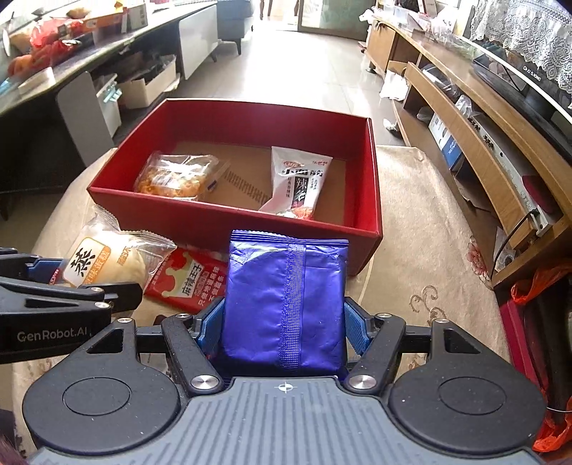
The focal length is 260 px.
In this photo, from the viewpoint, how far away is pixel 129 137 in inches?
10.12

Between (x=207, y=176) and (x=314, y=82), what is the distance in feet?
3.725

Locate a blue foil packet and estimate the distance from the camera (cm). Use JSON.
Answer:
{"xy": [286, 297], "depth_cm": 12.7}

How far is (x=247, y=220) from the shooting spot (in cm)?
20.2

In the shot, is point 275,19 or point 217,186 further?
point 275,19

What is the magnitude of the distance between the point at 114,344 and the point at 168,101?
1.133 ft

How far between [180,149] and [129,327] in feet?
1.058

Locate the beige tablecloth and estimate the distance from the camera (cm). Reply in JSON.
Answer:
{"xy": [411, 250], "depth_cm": 26.9}

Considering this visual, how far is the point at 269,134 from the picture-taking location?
1.090 feet

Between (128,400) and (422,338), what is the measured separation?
0.090 meters

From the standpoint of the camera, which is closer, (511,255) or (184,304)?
(184,304)

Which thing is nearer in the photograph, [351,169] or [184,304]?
[184,304]

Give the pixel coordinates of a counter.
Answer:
(58, 71)

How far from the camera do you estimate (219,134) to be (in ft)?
1.115

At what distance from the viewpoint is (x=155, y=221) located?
231 mm

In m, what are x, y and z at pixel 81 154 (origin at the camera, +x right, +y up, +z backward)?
(-0.410, 0.174, -0.402)

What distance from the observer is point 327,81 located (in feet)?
3.836

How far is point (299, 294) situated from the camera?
0.128 m

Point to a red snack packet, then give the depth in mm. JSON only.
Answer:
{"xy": [189, 282], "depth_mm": 230}

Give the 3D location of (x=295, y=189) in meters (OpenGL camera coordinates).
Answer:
(0.012, 0.053, -0.272)

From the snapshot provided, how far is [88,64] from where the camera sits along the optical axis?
0.337 m
